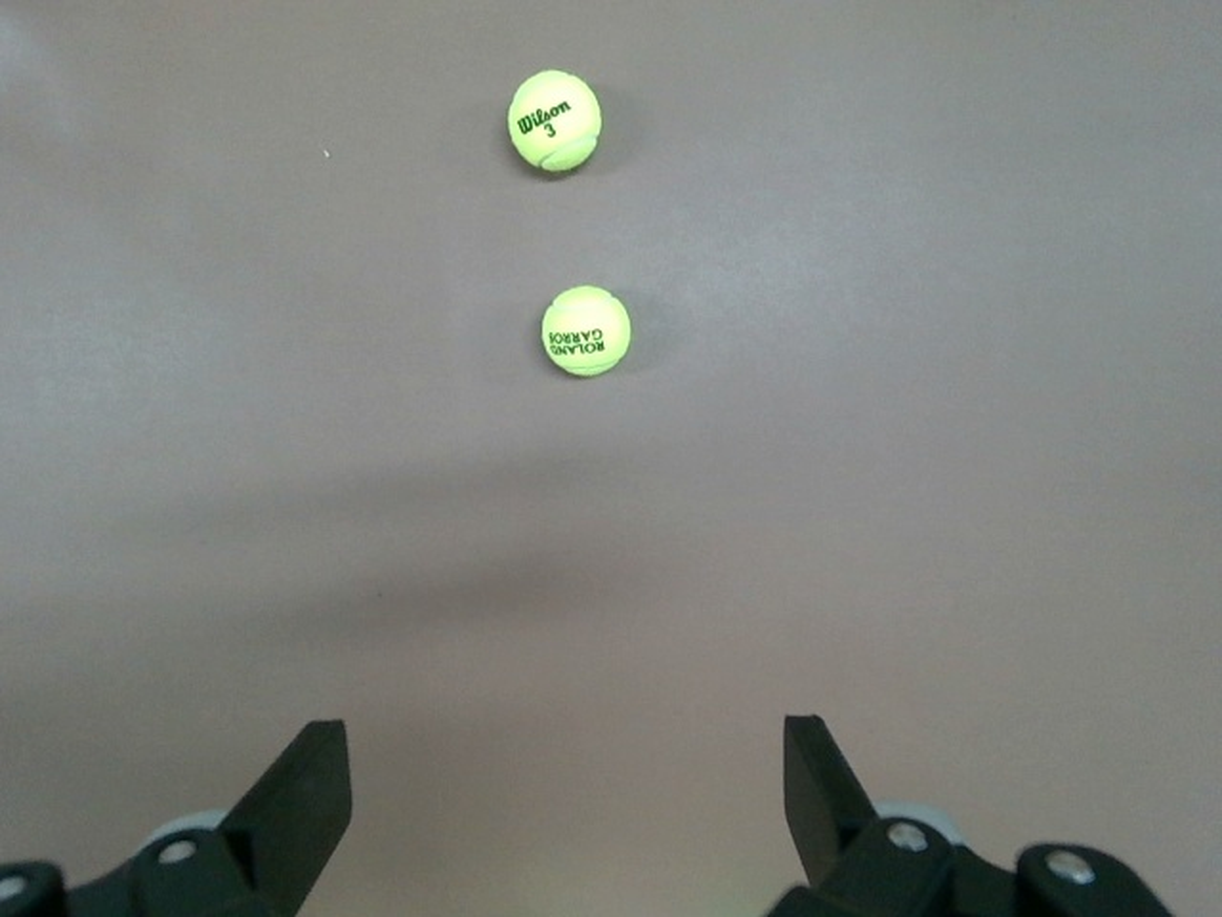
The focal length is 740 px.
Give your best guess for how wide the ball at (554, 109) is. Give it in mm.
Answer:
67 millimeters
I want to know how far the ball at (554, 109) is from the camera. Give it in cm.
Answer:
52.1 centimeters
